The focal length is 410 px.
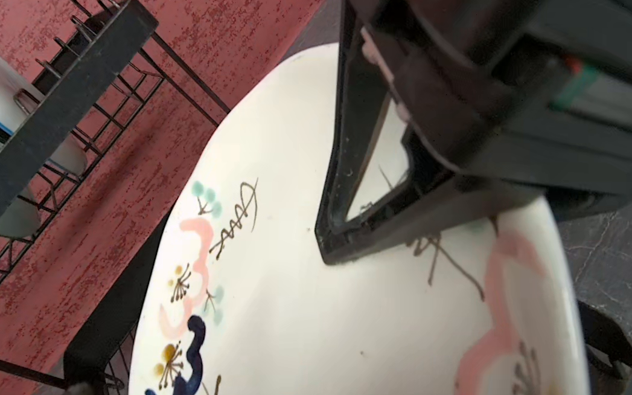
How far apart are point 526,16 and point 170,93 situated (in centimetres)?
61.8

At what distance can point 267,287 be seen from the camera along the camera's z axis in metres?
0.175

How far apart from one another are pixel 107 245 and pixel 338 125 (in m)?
0.597

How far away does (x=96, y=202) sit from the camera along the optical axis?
582 millimetres

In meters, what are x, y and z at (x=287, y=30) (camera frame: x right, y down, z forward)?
(-0.051, -0.270, 0.687)

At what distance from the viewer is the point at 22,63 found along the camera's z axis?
0.481m

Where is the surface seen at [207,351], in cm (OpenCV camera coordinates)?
(-5.1, 6.6, 19.0)

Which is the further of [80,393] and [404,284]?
[404,284]

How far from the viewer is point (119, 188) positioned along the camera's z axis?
596mm

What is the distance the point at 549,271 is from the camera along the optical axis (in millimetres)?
76

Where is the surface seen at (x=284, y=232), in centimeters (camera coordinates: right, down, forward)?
(-1.4, 1.3, 17.1)

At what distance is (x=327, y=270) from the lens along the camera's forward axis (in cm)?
14.7

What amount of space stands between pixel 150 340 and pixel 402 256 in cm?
15.4

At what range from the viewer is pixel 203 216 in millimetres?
211

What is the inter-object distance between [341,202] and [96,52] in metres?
0.149

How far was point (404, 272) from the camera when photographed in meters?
0.118

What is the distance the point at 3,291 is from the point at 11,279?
0.058 ft

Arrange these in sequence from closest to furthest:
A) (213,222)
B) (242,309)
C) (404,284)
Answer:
(404,284) → (242,309) → (213,222)

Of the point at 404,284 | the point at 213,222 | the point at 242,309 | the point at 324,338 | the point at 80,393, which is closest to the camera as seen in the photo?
the point at 80,393

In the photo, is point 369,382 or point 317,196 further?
point 317,196

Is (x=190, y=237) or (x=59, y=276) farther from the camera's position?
(x=59, y=276)

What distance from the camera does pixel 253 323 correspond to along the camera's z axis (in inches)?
6.94

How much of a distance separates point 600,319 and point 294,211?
0.134 meters
